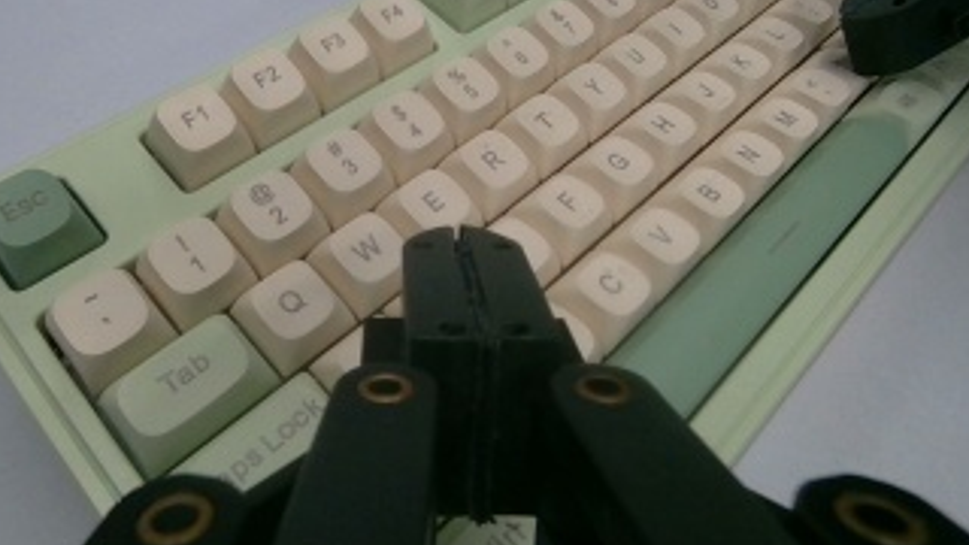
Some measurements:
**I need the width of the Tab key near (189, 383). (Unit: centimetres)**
About 1.7 cm.

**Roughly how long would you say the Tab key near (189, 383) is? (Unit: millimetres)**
About 26 mm.

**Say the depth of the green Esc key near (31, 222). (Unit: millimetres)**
About 123 mm.

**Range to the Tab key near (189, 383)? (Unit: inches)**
About 4.5 in.

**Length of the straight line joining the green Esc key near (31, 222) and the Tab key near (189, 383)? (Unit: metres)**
About 0.044 m.

